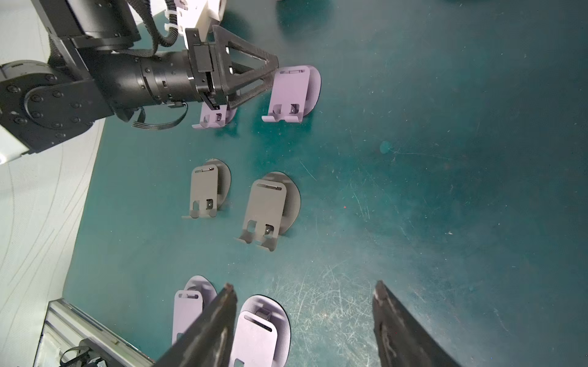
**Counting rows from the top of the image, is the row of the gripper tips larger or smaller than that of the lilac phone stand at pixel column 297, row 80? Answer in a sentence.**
The row number is larger for the gripper tips.

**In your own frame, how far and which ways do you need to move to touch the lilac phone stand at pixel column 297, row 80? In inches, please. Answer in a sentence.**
I can touch the lilac phone stand at pixel column 297, row 80 with my fingertips by moving 0.5 inches to the left, 2.8 inches up and 10.7 inches forward.

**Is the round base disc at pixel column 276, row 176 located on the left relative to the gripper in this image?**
Yes

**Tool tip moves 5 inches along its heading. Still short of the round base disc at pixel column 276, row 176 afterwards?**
Yes

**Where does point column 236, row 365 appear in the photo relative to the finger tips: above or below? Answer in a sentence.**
In the photo, point column 236, row 365 is below the finger tips.

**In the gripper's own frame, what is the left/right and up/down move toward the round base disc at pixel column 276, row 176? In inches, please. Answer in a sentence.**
The alignment correction needed for the round base disc at pixel column 276, row 176 in the tool frame is 1.7 inches to the left and 1.9 inches down.

